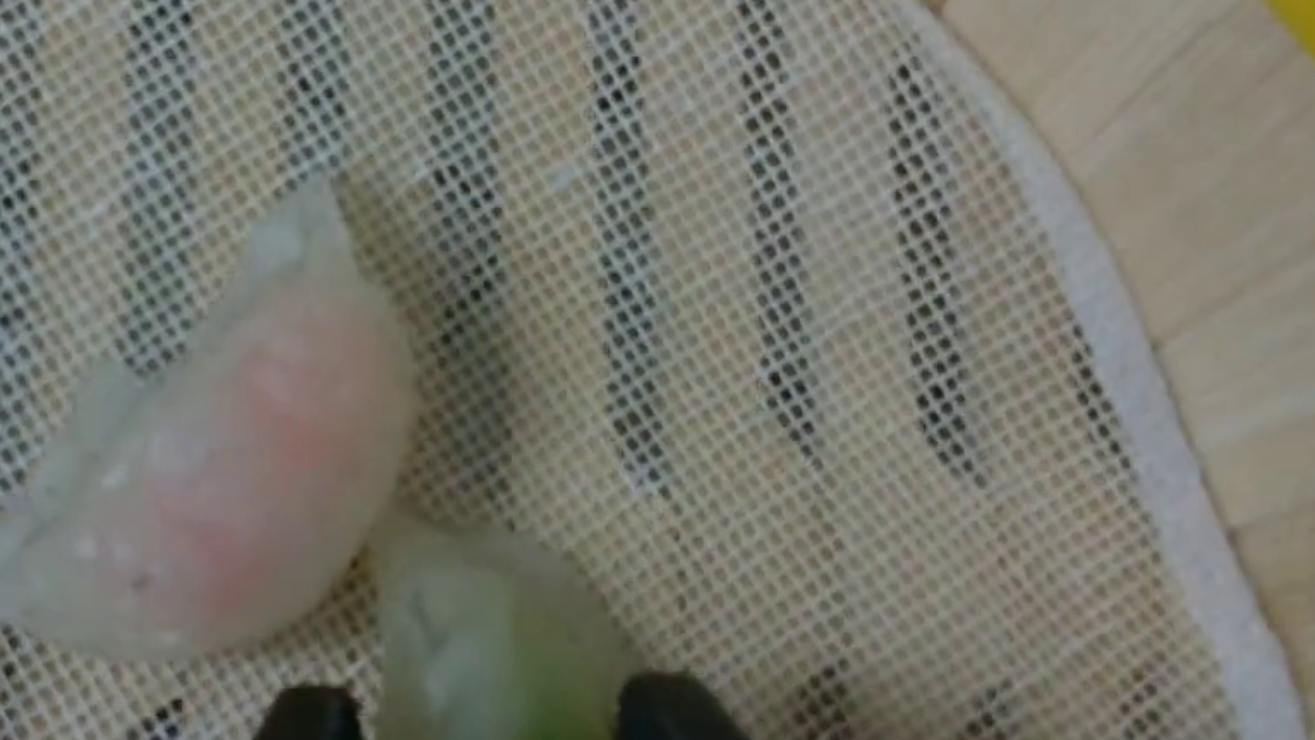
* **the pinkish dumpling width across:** 0.04m
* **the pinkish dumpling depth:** 0.13m
